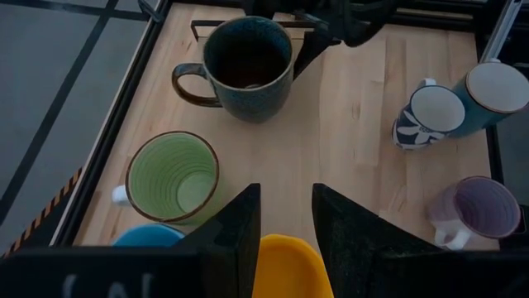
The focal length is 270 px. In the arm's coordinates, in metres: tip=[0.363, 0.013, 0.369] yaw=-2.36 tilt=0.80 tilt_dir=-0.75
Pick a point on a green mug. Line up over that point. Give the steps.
Green mug: at (169, 189)
Going straight down, the gripper lands at: (285, 242)
Error right in the picture: about -0.120 m
Error up in the picture: about 0.056 m
Picture right, in the arm's axes = (cos(yaw), sin(yaw)) = (cos(-2.36), sin(-2.36)) = (-0.710, -0.704)
Picture up, in the arm's axes = (-sin(yaw), cos(yaw)) = (0.704, -0.710)
Move = error right * picture right + error up * picture up = -0.120 * (-0.710, -0.704) + 0.056 * (0.704, -0.710) = (0.125, 0.045) m
New position = tip + move = (0.363, 0.013) + (0.125, 0.045) = (0.488, 0.058) m
Length of the move = sqrt(0.125^2 + 0.045^2) = 0.133 m
Lined up before the move (within 0.02 m)? 0.133 >= 0.02, so no
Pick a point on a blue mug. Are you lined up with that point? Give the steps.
Blue mug: at (151, 234)
Going straight down, the gripper lands at: (285, 242)
Error right in the picture: about -0.122 m
Error up in the picture: about 0.007 m
Picture right, in the arm's axes = (cos(yaw), sin(yaw)) = (cos(-2.36), sin(-2.36)) = (-0.710, -0.704)
Picture up, in the arm's axes = (-sin(yaw), cos(yaw)) = (0.704, -0.710)
Move = error right * picture right + error up * picture up = -0.122 * (-0.710, -0.704) + 0.007 * (0.704, -0.710) = (0.092, 0.081) m
New position = tip + move = (0.363, 0.013) + (0.092, 0.081) = (0.455, 0.094) m
Length of the move = sqrt(0.092^2 + 0.081^2) = 0.123 m
Lined up (within 0.02 m)? 0.123 >= 0.02, so no
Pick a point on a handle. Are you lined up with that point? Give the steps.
Handle: at (456, 243)
Going straight down, the gripper lands at: (285, 242)
Error right in the picture: about 0.247 m
Error up in the picture: about 0.014 m
Picture right, in the arm's axes = (cos(yaw), sin(yaw)) = (cos(-2.36), sin(-2.36)) = (-0.710, -0.704)
Picture up, in the arm's axes = (-sin(yaw), cos(yaw)) = (0.704, -0.710)
Move = error right * picture right + error up * picture up = 0.247 * (-0.710, -0.704) + 0.014 * (0.704, -0.710) = (-0.166, -0.184) m
New position = tip + move = (0.363, 0.013) + (-0.166, -0.184) = (0.197, -0.171) m
Length of the move = sqrt((-0.166)^2 + (-0.184)^2) = 0.248 m
Lined up (within 0.02 m)? 0.248 >= 0.02, so no
